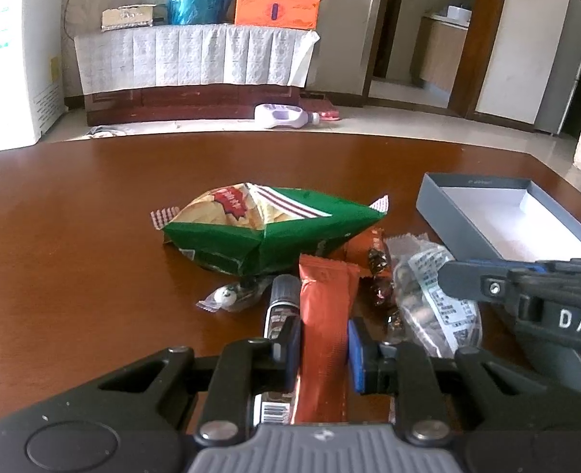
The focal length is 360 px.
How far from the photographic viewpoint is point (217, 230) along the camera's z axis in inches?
7.82

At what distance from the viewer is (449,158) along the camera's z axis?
1.619 feet

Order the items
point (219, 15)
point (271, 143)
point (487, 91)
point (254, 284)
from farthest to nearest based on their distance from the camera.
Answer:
point (487, 91), point (219, 15), point (271, 143), point (254, 284)

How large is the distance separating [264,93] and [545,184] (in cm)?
153.5

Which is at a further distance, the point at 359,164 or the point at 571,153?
the point at 571,153

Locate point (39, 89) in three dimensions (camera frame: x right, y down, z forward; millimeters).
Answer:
(-1290, -727, 1360)

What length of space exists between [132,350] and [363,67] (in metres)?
2.33

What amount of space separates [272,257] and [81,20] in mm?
2194

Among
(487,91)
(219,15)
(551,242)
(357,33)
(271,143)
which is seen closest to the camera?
(551,242)

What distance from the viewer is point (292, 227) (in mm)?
209

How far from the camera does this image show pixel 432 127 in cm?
221.7

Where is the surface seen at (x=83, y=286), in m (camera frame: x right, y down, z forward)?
(-0.158, 0.037, 0.237)

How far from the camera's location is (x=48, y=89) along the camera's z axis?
148.8cm

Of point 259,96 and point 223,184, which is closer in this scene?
point 223,184

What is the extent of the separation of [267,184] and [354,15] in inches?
80.72

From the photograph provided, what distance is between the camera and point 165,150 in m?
0.42

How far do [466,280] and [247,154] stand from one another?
0.33 meters

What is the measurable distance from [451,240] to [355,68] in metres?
2.14

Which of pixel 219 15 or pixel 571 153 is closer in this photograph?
pixel 219 15

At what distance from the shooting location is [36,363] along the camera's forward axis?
0.18 m

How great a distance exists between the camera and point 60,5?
137.9 cm

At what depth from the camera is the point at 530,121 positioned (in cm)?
271.8

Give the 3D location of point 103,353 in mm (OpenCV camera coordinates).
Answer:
(-120, 73, 196)
